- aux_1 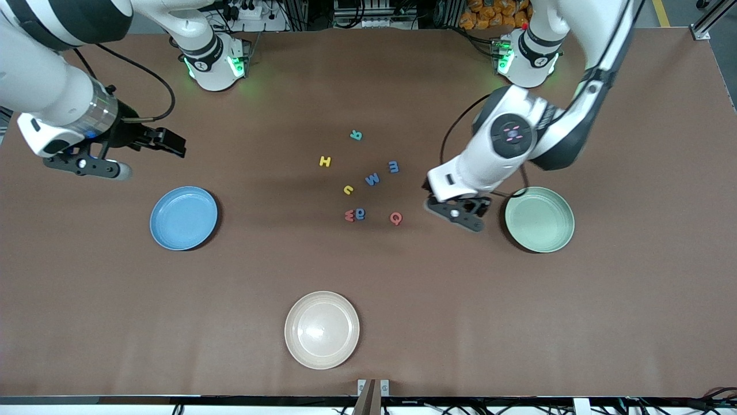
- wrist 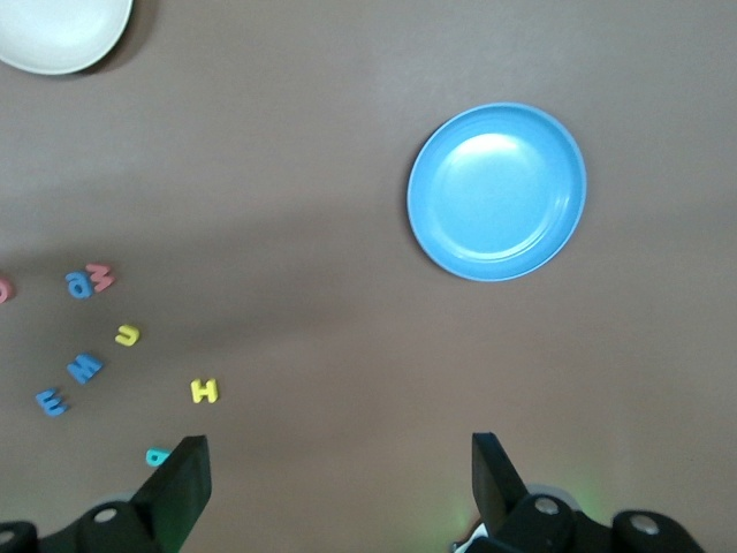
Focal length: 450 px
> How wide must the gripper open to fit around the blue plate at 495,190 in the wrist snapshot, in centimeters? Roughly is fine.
20 centimetres
